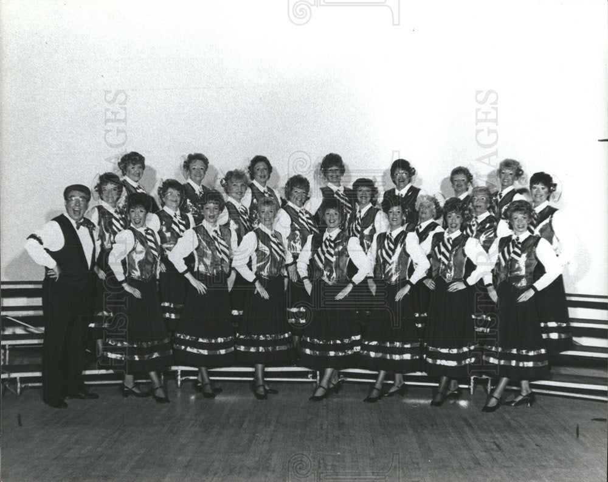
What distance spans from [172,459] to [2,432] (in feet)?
4.28

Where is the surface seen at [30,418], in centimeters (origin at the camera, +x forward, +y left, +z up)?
(452, 192, -124)

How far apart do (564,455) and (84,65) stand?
443 cm

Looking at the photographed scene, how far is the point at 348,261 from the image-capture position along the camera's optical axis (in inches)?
195

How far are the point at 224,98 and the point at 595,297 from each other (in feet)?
11.0

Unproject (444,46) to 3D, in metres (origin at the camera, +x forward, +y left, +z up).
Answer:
(5.05, -1.10, 1.52)

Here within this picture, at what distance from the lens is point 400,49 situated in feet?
16.6

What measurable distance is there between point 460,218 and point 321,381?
1649 millimetres

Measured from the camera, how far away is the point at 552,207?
4.98 meters

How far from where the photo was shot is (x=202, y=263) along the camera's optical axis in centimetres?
503

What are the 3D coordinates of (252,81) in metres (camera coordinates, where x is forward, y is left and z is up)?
(5.17, 0.42, 1.27)

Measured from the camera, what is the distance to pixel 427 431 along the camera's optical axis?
4277mm

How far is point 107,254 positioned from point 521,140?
338 cm

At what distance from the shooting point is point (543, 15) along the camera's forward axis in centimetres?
493

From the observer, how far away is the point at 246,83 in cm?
517

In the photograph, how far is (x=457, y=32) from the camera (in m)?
5.03

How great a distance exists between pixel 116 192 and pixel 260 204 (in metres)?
1.15

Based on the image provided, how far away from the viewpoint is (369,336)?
495 centimetres
